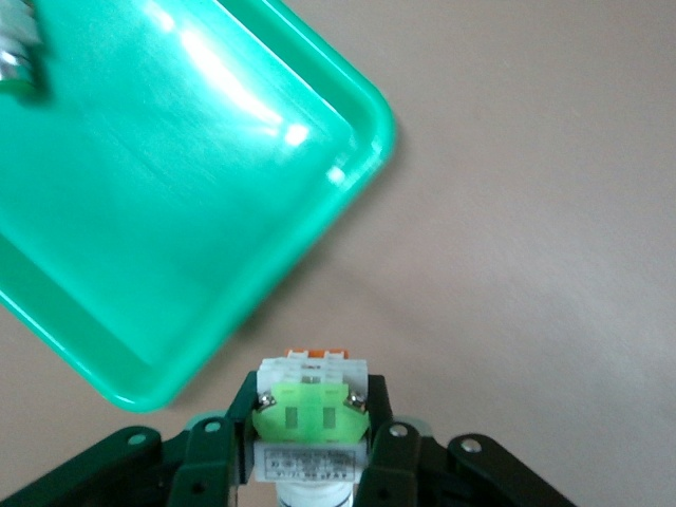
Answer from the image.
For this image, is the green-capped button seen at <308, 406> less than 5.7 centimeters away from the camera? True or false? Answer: False.
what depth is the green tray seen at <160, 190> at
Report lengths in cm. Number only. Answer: 26.2
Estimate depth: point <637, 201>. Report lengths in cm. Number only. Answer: 23.7
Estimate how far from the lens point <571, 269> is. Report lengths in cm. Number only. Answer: 24.6
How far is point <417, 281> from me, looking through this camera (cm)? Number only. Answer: 25.6
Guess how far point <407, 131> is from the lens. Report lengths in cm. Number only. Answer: 24.3
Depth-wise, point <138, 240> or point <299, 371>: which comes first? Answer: point <299, 371>
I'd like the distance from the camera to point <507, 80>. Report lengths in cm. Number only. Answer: 23.4
